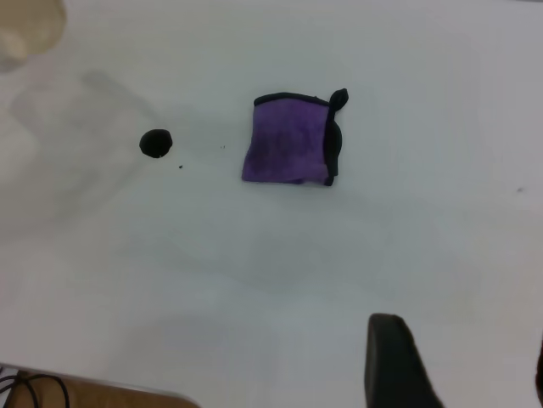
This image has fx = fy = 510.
Prompt: Determine whether the surface at column 293, row 349 is positioned farther from the camera than the stain seen at column 154, row 143.
Options: Yes | No
Response: No

Prompt: What distance is the surface at column 518, row 81 from the camera at?
Options: 38.0 cm | 22.9 cm | 63.2 cm
Response: 63.2 cm

Prompt: 60 cm — is the surface at column 490, row 370 closer than that to the camera?
Options: Yes | No
Response: Yes

